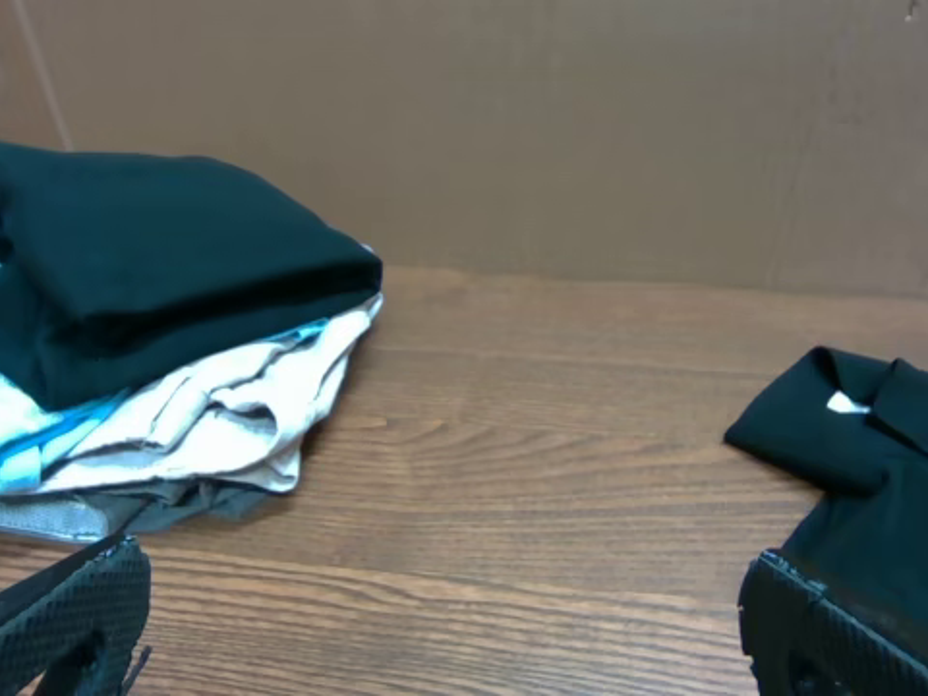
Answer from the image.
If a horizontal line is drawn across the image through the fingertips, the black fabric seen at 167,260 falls above it.
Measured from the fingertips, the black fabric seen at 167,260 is 11.6 inches away.
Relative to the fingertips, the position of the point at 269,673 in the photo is lower.
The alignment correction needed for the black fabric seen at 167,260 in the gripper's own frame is 6.0 inches left and 1.2 inches down.
